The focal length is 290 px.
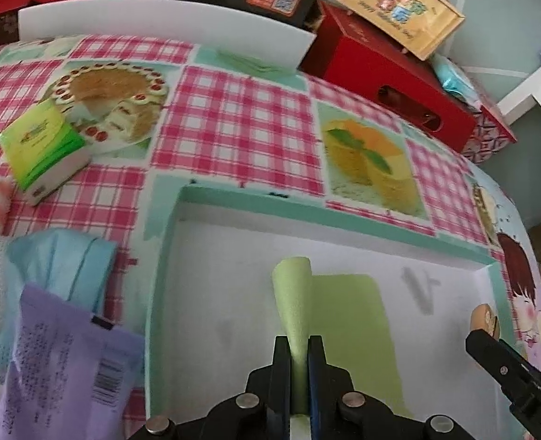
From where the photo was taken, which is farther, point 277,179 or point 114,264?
point 277,179

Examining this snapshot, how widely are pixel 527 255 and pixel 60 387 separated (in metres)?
0.552

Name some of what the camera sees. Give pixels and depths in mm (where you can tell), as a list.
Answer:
- teal-rimmed tray (164, 276)
- purple packet (57, 385)
- blue mask pack (61, 262): 103 mm
- green tissue pack (45, 149)
- thin light-green soft sheet (351, 323): 156 mm

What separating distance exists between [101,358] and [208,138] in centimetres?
15.1

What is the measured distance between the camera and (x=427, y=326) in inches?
6.97

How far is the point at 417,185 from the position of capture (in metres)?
0.262

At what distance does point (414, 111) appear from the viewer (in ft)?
1.343

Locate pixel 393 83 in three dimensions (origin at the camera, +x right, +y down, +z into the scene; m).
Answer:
(0.178, -0.215, 0.375)

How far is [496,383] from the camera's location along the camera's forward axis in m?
0.174

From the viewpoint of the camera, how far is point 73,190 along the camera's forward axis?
0.141 m

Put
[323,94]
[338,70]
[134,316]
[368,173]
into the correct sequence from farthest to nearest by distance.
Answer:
[338,70], [323,94], [368,173], [134,316]

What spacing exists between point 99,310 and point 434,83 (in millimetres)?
537

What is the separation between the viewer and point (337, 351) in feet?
0.471

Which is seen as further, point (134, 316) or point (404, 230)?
point (404, 230)

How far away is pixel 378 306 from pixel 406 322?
0.027 metres

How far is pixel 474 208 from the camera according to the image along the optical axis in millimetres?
304

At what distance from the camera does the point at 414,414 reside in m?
0.137

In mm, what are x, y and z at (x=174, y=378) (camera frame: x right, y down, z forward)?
(-45, 68, 109)
